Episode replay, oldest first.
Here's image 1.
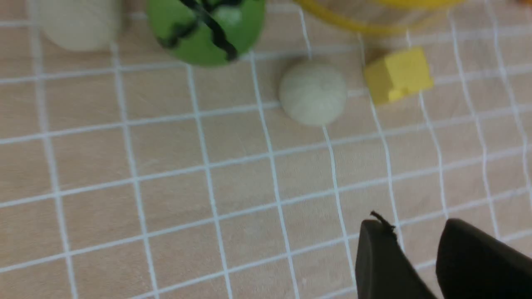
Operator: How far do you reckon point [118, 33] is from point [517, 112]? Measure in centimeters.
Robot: 34.9
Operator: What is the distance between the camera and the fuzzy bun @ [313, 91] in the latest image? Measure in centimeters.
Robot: 26.3
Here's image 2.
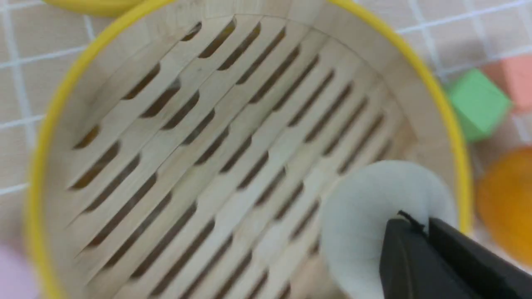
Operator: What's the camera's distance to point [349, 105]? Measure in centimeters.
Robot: 23.2
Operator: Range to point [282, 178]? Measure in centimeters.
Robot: 22.4
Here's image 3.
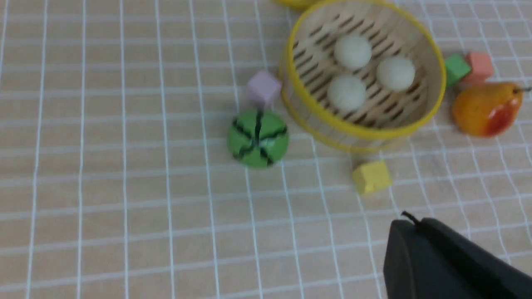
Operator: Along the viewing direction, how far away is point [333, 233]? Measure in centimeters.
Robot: 48.1
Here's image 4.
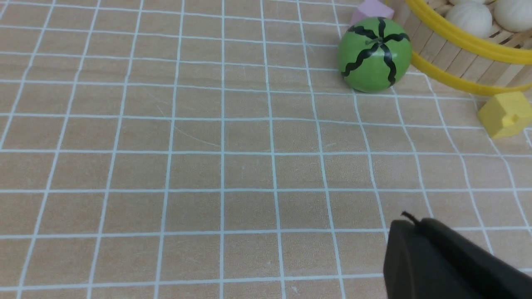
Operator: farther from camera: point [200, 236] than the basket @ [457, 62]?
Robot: no
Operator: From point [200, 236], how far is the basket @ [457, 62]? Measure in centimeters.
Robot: 33.4
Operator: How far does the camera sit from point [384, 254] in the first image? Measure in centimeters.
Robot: 9.5
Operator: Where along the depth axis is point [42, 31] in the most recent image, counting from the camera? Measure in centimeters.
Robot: 41.2
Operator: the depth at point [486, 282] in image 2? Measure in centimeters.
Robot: 8.4
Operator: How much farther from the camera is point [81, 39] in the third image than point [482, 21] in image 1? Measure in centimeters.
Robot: 17.3
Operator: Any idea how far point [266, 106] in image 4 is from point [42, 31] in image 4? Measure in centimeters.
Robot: 26.0
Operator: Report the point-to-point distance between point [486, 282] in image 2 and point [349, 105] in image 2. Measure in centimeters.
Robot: 16.0
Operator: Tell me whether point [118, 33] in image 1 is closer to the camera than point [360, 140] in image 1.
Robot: yes
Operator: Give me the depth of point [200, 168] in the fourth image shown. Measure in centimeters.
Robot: 34.6
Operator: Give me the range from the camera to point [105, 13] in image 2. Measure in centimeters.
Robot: 23.7
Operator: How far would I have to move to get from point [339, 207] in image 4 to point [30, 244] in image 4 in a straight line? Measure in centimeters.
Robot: 25.4
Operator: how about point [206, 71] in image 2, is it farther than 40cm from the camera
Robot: no
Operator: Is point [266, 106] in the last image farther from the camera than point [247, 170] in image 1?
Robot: yes
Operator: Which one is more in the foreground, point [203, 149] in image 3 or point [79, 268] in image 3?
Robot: point [79, 268] in image 3
